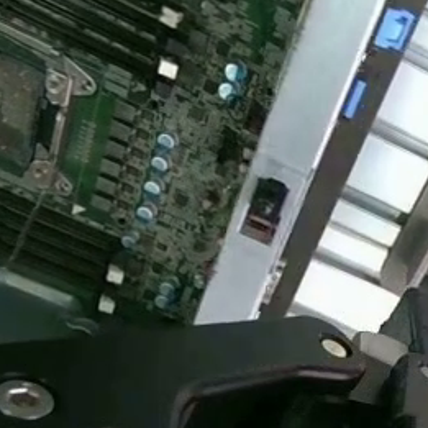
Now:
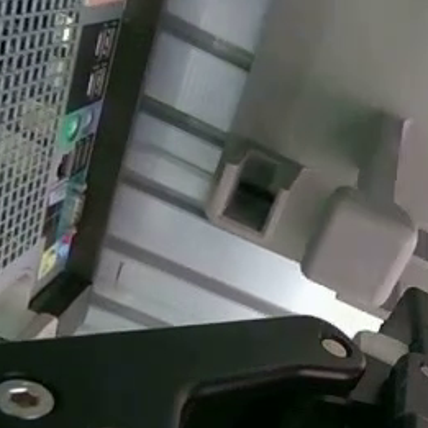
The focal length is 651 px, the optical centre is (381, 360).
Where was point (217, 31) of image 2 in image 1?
[415, 132]
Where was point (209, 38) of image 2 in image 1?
[408, 138]
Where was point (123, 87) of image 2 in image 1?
[331, 180]
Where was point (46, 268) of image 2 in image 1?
hidden
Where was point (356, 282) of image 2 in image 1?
out of view
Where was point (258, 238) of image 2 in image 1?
out of view
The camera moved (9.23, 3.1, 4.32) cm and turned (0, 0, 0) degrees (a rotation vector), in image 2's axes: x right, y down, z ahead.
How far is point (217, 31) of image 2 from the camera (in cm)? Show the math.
Same point in image 1: (415, 132)
Lens distortion: small
Without the rotation = (415, 132) rotated by (0, 0, 0) degrees = (415, 132)
Shift in x = 415 − 217 = 198 px
Pixels from centre = 415 − 381 = 34 px
Depth = (focal length × move right − pixels from centre × move ahead) / shift = (651 × 9.23 − 34 × 4.32) / 198 = (6008.73 − 146.88) / 198 = 5861.85 / 198 = 29.6 cm
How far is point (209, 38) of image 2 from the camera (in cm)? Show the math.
Same point in image 1: (408, 138)
Lens distortion: small
Without the rotation = (408, 138) rotated by (0, 0, 0) degrees = (408, 138)
Shift in x = 408 − 209 = 199 px
Pixels from centre = 408 − 381 = 27 px
Depth = (focal length × move right − pixels from centre × move ahead) / shift = (651 × 9.23 − 27 × 4.32) / 199 = (6008.73 − 116.64) / 199 = 5892.09 / 199 = 29.6 cm
